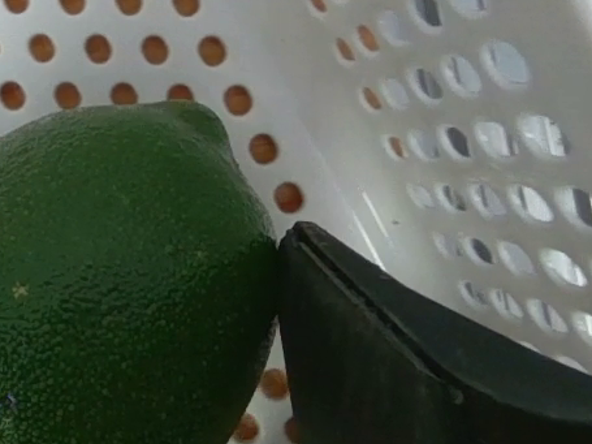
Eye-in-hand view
Work out how far the spot at column 445, row 42 is from the camera's viewpoint. In mm, please. Tell me briefly.
Answer: 134 millimetres or so.
Work out how far the spot at column 338, row 249 is from the camera's viewpoint. In mm, please. Tell me briefly.
Answer: 135 millimetres or so.
Work out how far the spot at column 418, row 24 is from the camera's viewpoint. In mm, please. Tell me briefly.
Answer: 138 millimetres or so.
Work out how far the spot at column 96, row 215 is from the camera's viewpoint. In mm, please. Tell me briefly.
Answer: 121 millimetres or so.
Work out how far the spot at column 371, row 3 is from the camera's viewpoint. In mm, please. Tell me briefly.
Answer: 149 millimetres or so.
